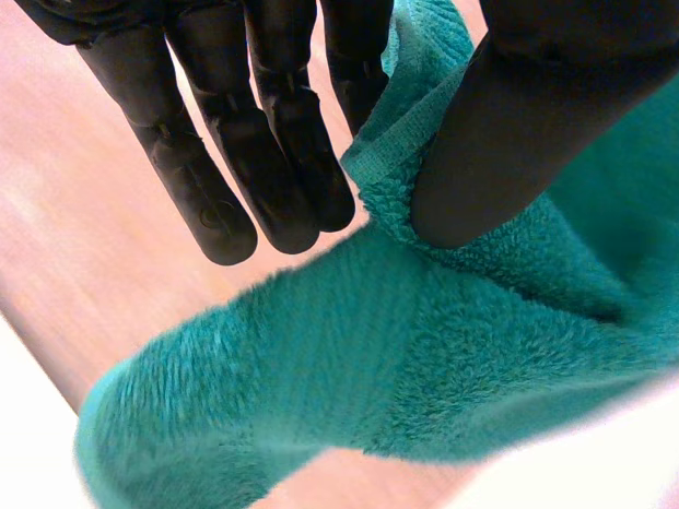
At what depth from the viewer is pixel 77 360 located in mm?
551

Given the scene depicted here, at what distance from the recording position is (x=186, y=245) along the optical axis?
0.56m

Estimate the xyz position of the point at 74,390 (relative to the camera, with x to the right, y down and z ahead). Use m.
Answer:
(-0.342, 0.176, 0.551)

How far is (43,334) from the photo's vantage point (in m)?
0.55

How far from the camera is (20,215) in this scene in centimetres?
53.4

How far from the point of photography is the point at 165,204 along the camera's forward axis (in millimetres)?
549

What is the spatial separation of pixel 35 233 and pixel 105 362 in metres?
0.18

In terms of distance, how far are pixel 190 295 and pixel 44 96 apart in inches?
11.90

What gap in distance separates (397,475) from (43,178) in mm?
601

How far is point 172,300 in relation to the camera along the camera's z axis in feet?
1.83

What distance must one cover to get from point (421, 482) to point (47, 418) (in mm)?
493

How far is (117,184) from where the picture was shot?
1.776 feet

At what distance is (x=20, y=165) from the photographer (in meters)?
0.53

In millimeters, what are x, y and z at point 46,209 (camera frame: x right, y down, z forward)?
(-368, -57, 536)

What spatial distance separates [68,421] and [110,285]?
182 millimetres

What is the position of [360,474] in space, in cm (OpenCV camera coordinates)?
(2.8, 30.1, 58.1)

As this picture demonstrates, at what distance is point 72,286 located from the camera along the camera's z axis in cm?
54.5

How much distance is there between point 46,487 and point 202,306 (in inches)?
11.73
